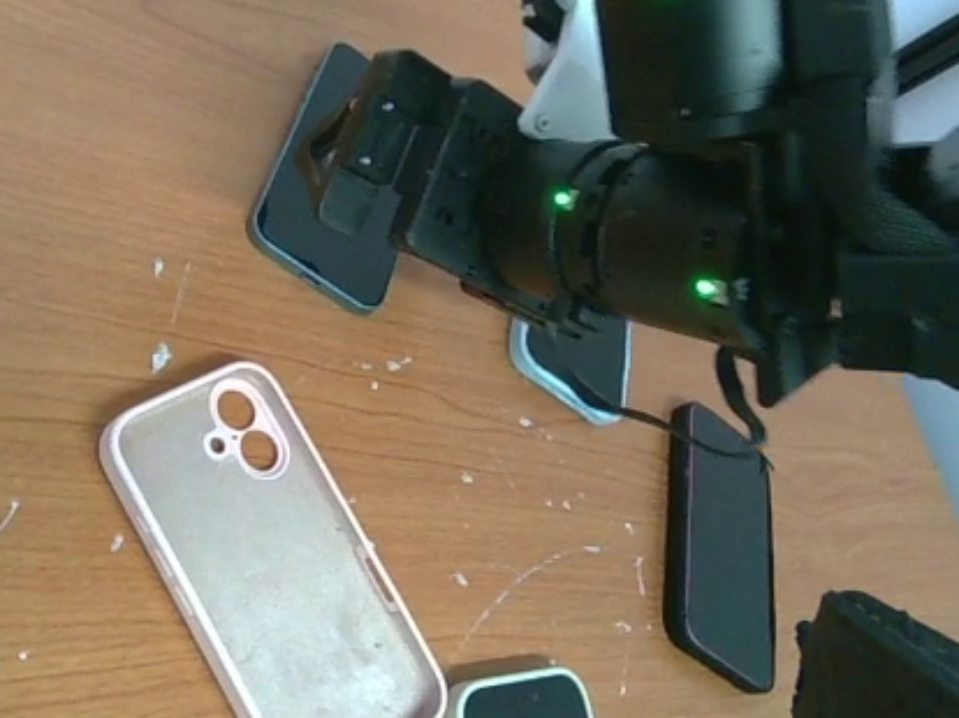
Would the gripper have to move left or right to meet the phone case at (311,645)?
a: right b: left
b
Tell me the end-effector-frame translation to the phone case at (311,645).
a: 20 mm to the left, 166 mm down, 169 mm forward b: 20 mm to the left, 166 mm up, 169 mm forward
a
